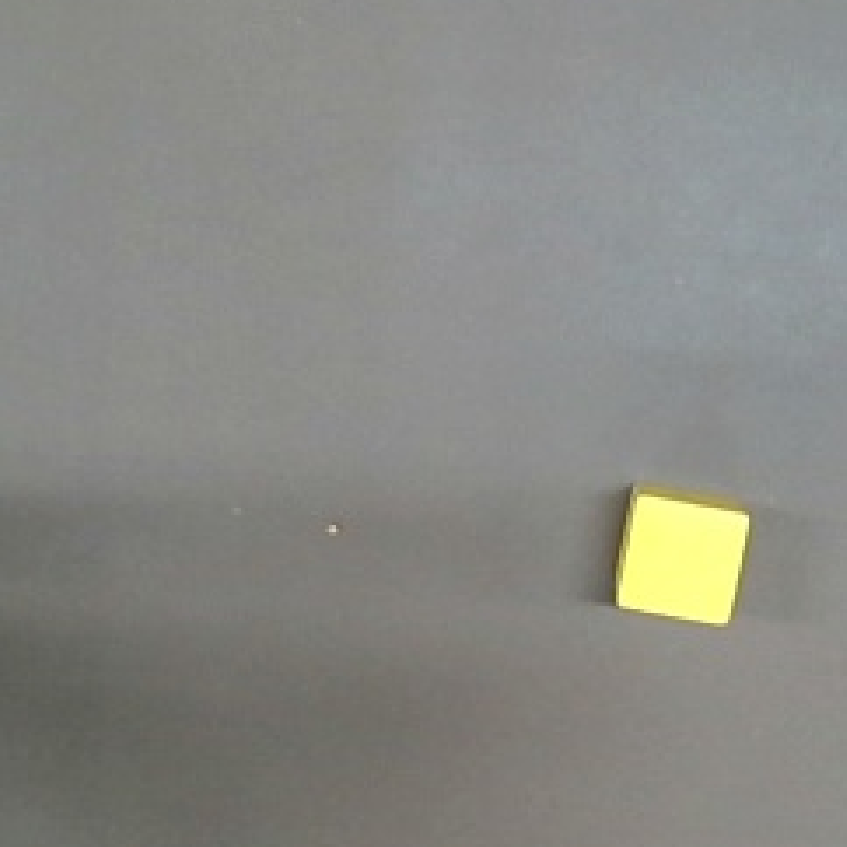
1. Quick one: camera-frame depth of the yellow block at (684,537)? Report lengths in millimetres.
575
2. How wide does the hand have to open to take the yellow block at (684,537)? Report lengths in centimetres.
5
